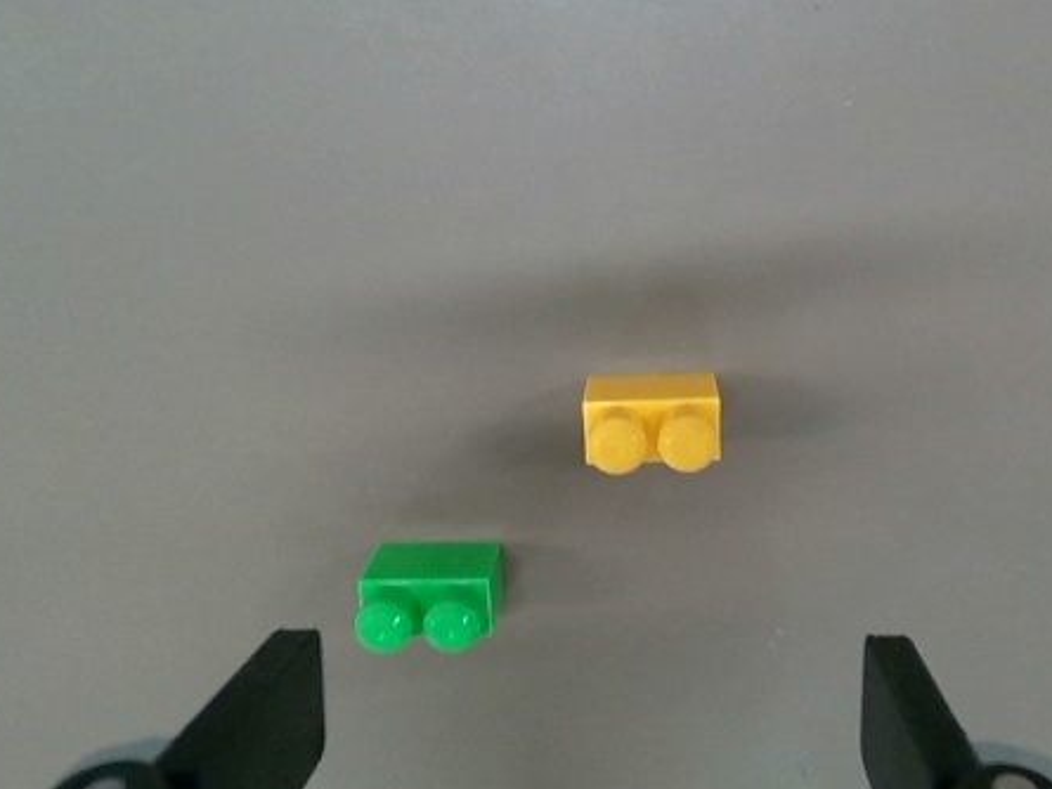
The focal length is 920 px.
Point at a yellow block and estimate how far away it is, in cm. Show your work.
Pixel: (660, 416)
Endpoints: (585, 425), (720, 421)
Size in the image = √((720 - 585)² + (425 - 421)²) = 135 px
Physical size ≈ 6.0 cm
Depth = focal length · physical size / size in the image = 920 · 6.0 / 135 = 40.9 cm
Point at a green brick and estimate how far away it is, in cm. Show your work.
Pixel: (436, 591)
Endpoints: (360, 598), (502, 598)
Size in the image = 502 - 360 = 142 px
Physical size ≈ 6.7 cm
Depth = focal length · physical size / size in the image = 920 · 6.7 / 142 = 43.4 cm
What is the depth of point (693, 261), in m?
0.43
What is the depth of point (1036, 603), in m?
0.49
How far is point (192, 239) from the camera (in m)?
0.42
